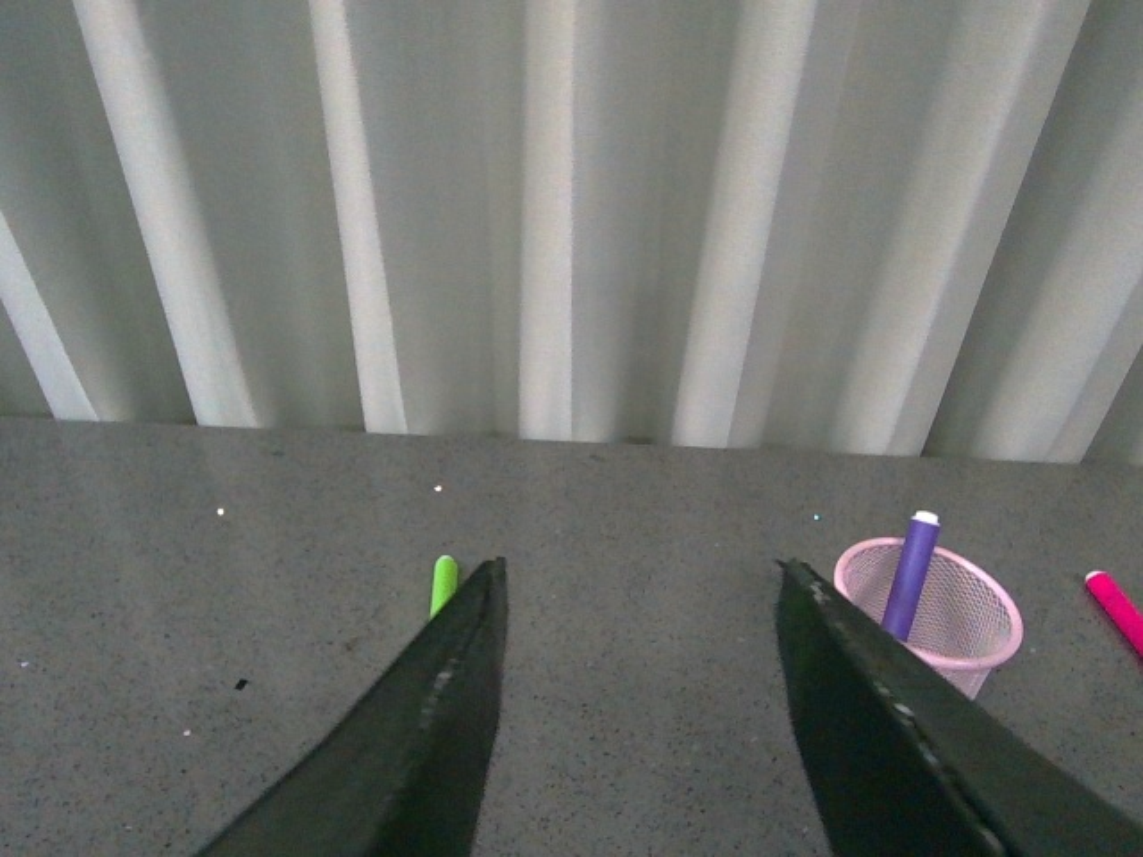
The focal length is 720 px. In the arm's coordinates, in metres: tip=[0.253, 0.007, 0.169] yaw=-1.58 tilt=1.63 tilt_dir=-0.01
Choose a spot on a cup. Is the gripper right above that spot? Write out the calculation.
Cup: at (945, 616)
Going straight down, the gripper lands: below the image
Offset right in the image ≈ 0.210 m
Offset up in the image ≈ 0.233 m
Image right, in the arm's axes = (cos(yaw), sin(yaw)) = (cos(-1.58), sin(-1.58)) = (-0.009, -1.000)
Image up, in the arm's axes = (-sin(yaw), cos(yaw)) = (1.000, -0.009)
Move = offset right * image right + offset up * image up = 0.210 * (-0.009, -1.000) + 0.233 * (1.000, -0.009) = (0.231, -0.212) m
Target = tip + move = (0.253, 0.007) + (0.231, -0.212) = (0.484, -0.205) m
Length of the move = sqrt(0.231^2 + (-0.212)^2) = 0.314 m
Lined up (within 0.02 m)? 0.314 >= 0.02, so no
